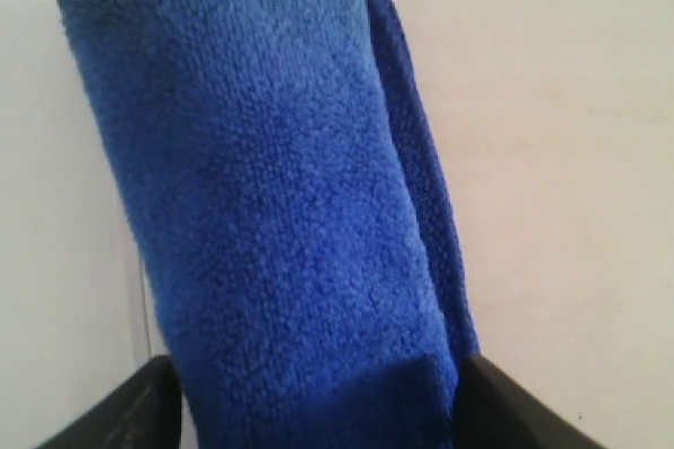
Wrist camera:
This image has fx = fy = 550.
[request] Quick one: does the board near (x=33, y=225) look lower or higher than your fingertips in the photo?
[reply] The board near (x=33, y=225) is higher in the photo.
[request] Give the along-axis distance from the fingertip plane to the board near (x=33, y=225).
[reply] Something like 0.035 m.
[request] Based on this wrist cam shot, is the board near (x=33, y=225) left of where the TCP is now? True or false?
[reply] true
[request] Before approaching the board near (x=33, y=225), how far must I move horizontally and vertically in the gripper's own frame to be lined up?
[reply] Move 0.073 m to the left and 0.027 m up.
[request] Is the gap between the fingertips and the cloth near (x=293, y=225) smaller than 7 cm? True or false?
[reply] true
